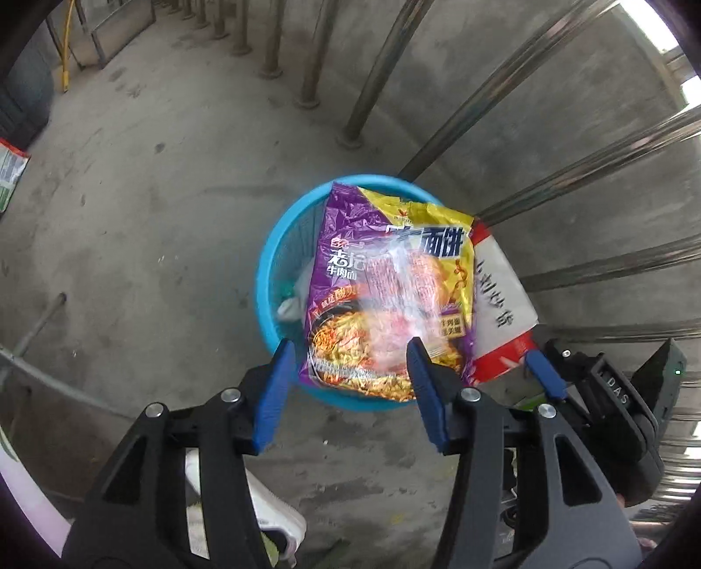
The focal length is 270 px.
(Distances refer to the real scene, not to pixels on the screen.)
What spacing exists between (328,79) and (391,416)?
77.5cm

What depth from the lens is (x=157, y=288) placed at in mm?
394

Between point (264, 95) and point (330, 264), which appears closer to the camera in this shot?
point (330, 264)

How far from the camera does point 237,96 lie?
1.599ft

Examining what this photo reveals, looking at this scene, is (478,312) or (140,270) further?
(140,270)

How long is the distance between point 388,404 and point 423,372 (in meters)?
0.186

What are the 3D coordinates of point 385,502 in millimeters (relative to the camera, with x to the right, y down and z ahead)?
(75, 492, 439)

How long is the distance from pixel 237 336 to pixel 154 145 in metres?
0.463

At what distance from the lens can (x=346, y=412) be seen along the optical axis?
453mm

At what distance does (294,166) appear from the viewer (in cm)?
49.9

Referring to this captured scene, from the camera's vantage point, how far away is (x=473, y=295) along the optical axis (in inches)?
10.45

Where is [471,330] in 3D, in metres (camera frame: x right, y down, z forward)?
(0.124, 0.053, 0.257)

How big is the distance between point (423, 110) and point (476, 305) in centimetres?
43.6

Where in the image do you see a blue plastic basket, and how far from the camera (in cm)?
(267, 280), 24.3 cm

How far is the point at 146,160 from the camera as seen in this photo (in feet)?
1.353

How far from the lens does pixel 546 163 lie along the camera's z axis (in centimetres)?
35.4

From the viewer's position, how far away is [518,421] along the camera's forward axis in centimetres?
6.7

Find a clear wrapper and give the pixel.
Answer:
(394, 289)

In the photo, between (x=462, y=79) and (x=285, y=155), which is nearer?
(x=462, y=79)

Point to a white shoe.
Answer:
(263,508)
